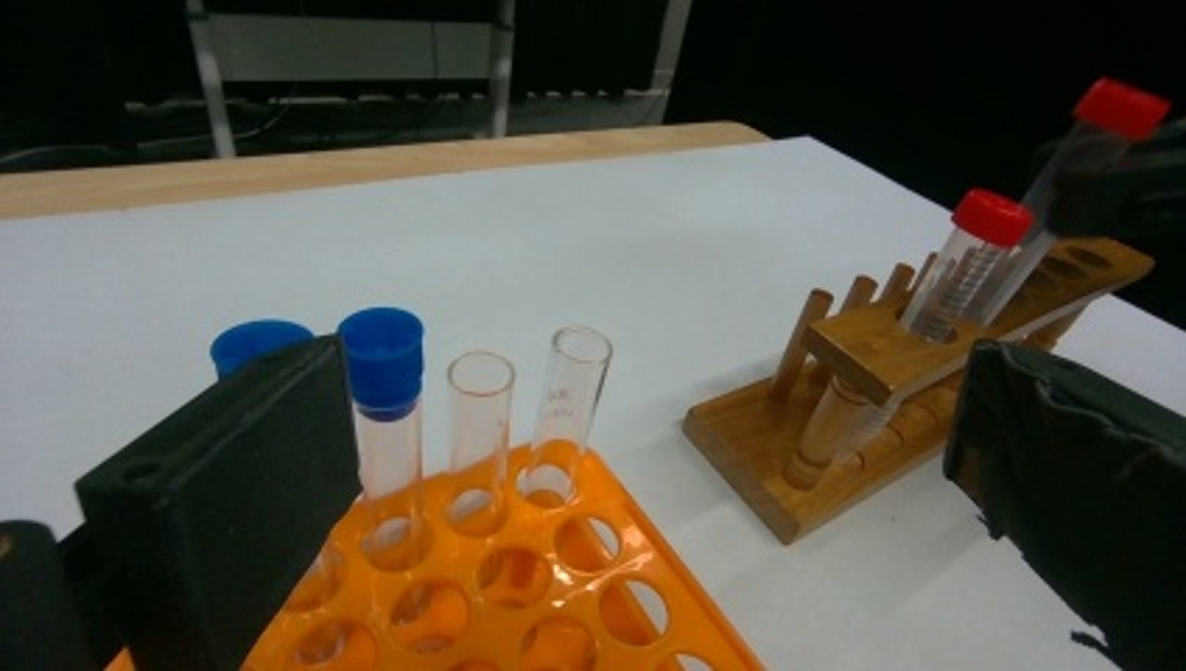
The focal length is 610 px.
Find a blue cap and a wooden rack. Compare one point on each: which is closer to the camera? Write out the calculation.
Blue cap: at (261, 328), depth ≈ 10.3 cm
Wooden rack: at (899, 370), depth ≈ 19.3 cm
Compare the depths: 10.3 < 19.3
Closer: blue cap
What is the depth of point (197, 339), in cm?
26.7
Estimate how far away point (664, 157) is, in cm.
53.4
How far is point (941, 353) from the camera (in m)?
0.20
